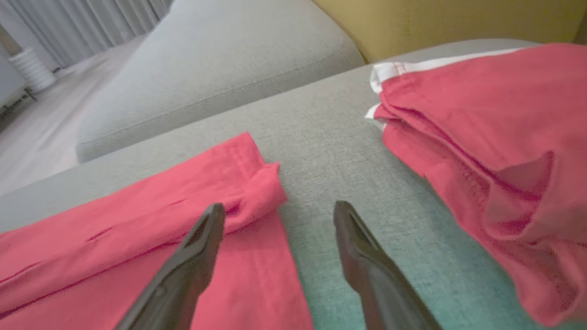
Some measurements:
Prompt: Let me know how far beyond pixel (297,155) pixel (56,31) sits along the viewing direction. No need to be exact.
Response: 268 centimeters.

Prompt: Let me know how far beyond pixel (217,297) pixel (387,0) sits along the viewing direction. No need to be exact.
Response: 28 centimeters.

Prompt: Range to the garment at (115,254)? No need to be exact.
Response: 13 centimeters.

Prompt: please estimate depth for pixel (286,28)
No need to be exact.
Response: 51 centimeters.

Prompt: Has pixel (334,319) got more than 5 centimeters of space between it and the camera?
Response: Yes.

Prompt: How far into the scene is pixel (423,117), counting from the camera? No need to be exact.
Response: 13 centimeters.

